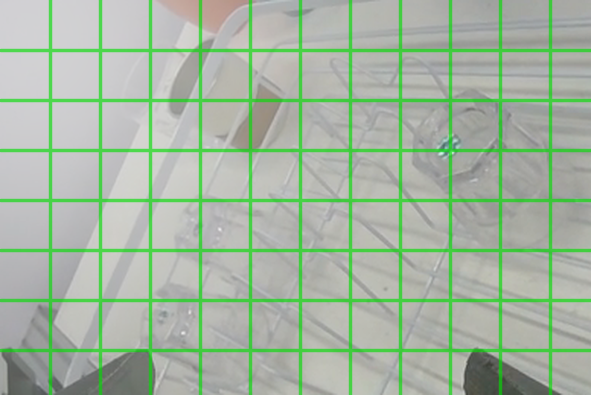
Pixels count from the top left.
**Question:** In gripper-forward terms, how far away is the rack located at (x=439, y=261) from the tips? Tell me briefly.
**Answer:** 15.6 cm in the pointing direction.

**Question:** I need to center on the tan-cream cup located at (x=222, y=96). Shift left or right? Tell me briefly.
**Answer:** Left, as far as I can tell.

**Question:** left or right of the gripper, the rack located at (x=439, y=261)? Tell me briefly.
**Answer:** Hmm, right.

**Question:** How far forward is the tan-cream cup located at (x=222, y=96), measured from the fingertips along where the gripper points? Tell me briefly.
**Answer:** Looks like 35.0 cm.

